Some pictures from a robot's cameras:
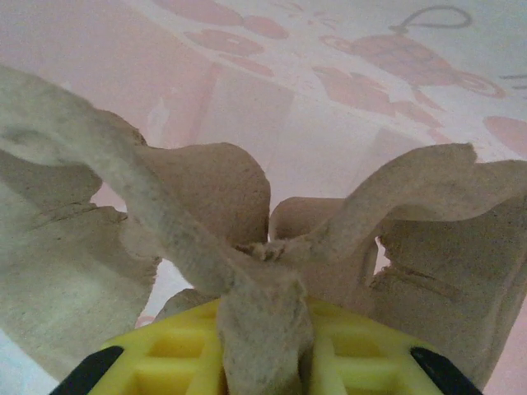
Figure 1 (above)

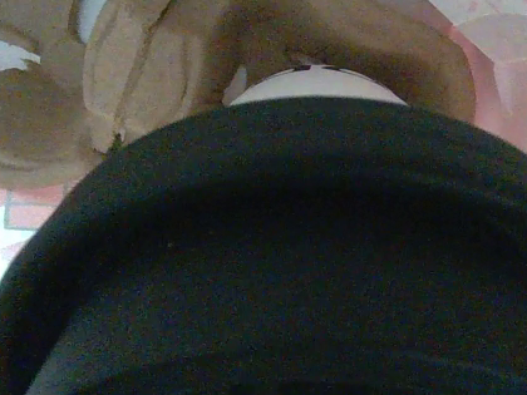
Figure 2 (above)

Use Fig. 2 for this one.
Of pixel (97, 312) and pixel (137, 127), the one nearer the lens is pixel (97, 312).
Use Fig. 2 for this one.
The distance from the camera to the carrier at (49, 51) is 18.6 centimeters.
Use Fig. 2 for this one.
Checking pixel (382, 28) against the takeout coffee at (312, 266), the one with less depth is the takeout coffee at (312, 266).
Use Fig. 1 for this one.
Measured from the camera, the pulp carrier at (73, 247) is 11.4 centimeters away.
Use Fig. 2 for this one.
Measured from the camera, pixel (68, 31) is 18.2 centimeters away.
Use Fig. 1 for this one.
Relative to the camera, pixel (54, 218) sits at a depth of 10.6 centimeters.
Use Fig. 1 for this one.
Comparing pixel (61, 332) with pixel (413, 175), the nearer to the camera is pixel (413, 175).
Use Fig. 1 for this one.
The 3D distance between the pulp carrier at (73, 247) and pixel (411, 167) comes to 11.1 centimeters.
